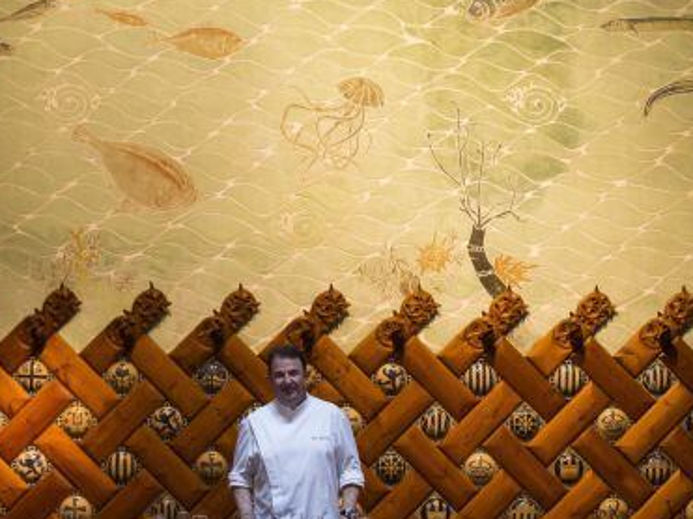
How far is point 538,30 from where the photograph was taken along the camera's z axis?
328 inches

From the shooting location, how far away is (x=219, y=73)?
327 inches

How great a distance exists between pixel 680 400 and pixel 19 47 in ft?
11.3

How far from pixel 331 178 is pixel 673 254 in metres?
1.61

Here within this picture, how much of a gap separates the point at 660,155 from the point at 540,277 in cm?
79

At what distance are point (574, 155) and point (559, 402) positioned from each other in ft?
3.72

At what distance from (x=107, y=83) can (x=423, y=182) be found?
1526mm

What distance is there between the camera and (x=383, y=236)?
8.27 m

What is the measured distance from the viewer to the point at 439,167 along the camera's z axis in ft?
27.2

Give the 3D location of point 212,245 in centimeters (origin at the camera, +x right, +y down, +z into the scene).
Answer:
(-62, -6, 824)

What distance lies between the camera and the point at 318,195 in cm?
828

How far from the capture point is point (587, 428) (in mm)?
8191

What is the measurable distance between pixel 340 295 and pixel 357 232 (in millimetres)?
307

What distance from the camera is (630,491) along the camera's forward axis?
8196 millimetres

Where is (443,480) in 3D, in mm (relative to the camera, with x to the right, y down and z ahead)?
(438, 998, 8163)

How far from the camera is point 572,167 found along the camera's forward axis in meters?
8.31

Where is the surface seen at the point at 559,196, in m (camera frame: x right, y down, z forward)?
(0.98, -0.29, 8.30)

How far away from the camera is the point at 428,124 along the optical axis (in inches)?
327
